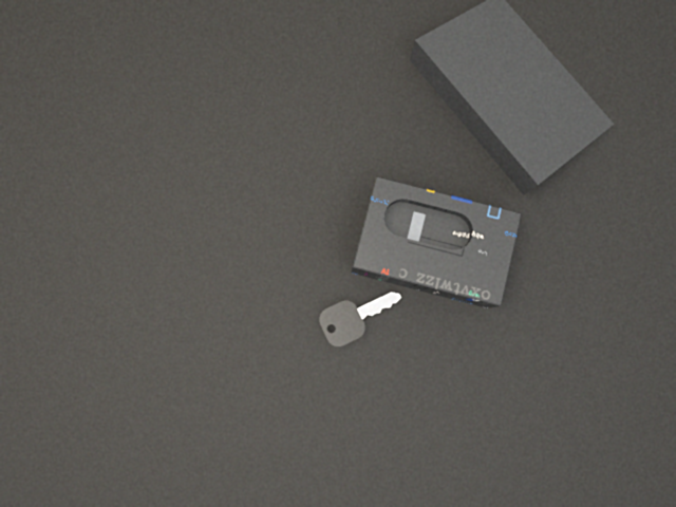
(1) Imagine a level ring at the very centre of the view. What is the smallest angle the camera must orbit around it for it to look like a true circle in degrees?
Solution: About 8 degrees.
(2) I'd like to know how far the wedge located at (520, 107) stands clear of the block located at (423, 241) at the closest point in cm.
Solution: About 1.6 cm.
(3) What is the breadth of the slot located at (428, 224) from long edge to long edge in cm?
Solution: About 1.7 cm.
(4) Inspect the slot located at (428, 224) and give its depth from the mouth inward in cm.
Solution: About 0.6 cm.
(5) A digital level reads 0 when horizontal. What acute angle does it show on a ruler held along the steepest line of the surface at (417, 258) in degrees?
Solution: About 0 degrees.
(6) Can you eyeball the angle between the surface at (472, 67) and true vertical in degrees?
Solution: About 71 degrees.
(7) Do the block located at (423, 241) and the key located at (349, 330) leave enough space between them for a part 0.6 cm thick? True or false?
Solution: False.
